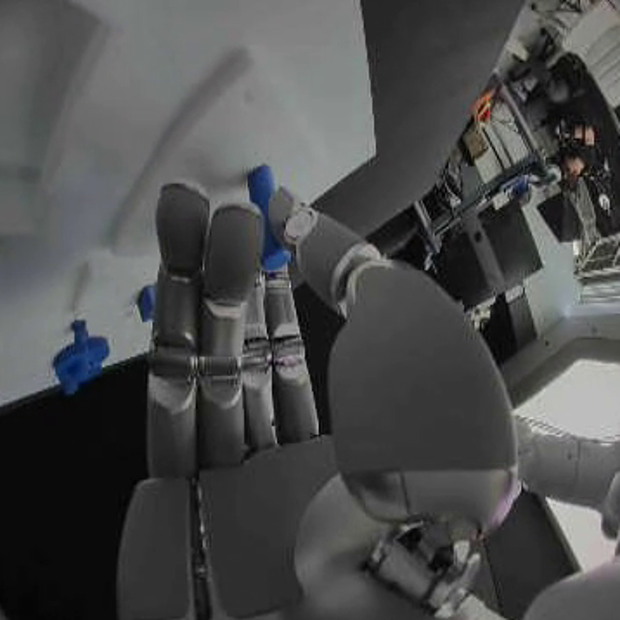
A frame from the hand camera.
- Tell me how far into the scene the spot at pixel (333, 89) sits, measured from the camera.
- The camera is 105 millimetres from the spot at pixel (333, 89).
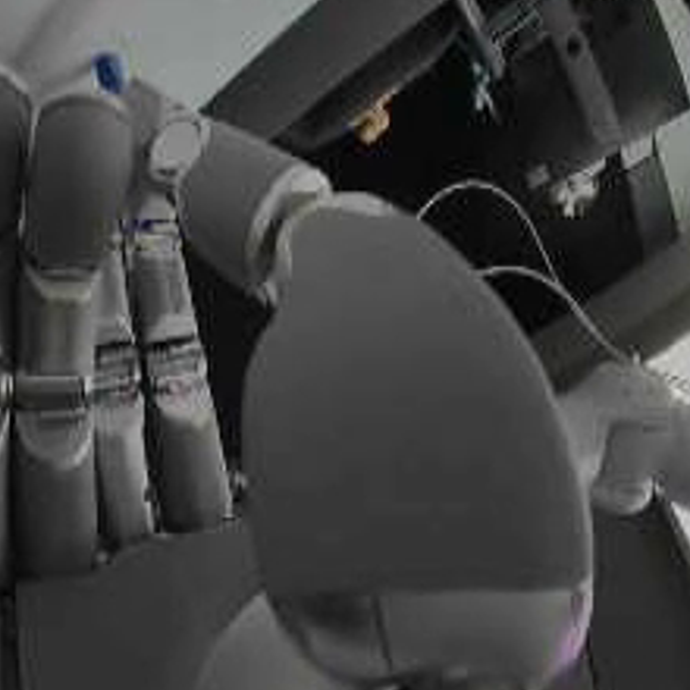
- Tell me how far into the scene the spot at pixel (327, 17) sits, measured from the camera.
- The camera is 257 millimetres from the spot at pixel (327, 17).
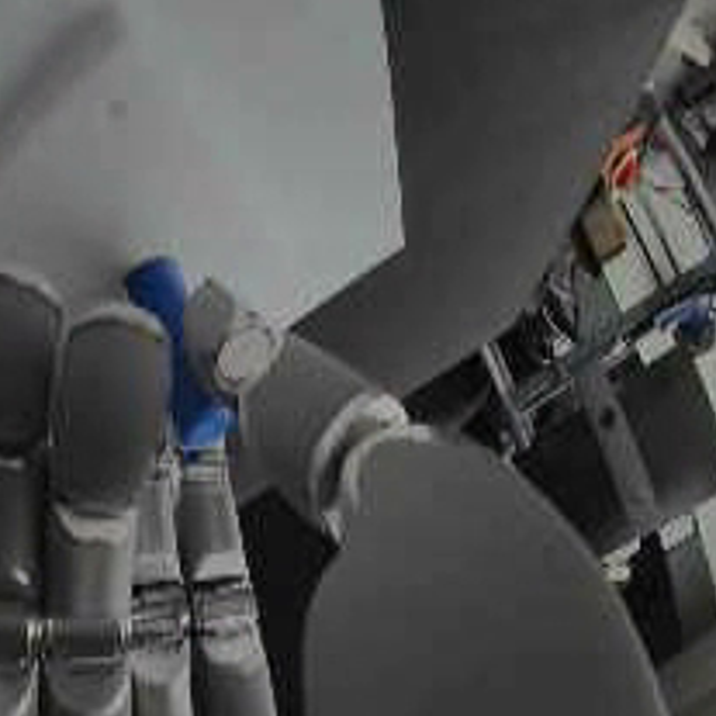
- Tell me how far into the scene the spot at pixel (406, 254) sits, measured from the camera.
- The camera is 247 millimetres from the spot at pixel (406, 254).
